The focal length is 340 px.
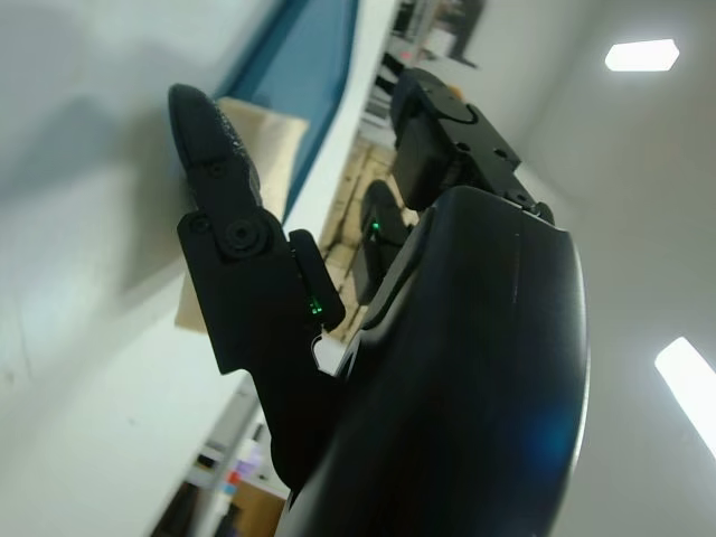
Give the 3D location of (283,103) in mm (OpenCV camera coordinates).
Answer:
(-53, -133, 281)

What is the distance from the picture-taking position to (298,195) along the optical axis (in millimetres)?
357

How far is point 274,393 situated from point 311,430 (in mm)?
10

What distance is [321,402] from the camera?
0.226ft

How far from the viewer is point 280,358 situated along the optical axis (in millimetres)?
71

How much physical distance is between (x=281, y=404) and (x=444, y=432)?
34mm

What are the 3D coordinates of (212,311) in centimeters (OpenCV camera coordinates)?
(-2.9, 1.1, 7.2)

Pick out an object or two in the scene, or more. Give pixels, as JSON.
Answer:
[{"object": "bread", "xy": [263, 145]}]

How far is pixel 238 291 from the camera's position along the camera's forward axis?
74 millimetres

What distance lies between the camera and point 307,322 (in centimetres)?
7.3

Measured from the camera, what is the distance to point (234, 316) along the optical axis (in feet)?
0.237

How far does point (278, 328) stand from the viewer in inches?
2.84

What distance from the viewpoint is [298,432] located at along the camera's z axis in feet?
0.222
